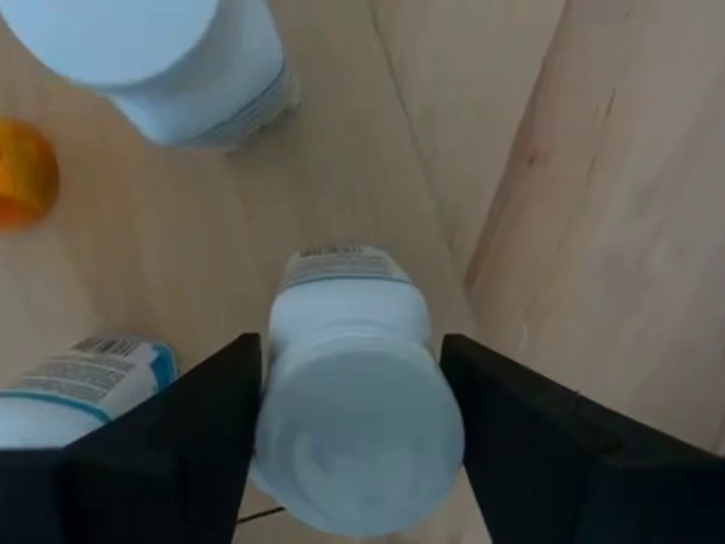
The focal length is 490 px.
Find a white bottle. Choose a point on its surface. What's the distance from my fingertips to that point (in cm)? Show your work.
Where the fingertips would meet: pixel (359, 362), depth ≈ 11.0 cm
White bottle: pixel (360, 445), depth ≈ 8.6 cm
Ahead = object depth - fingertip depth = 8.6 - 11.0 = -2.4 cm
Right of the fingertips ≈ -0.2 cm
Down from the fingertips ≈ 1.1 cm
Total distance = √(ahead² + right² + down²) = √((-2.4)² + (-0.2)² + 1.1²) = 2.6 cm
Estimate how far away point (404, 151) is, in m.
0.160
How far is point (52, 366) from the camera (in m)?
0.150
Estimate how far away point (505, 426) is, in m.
0.079
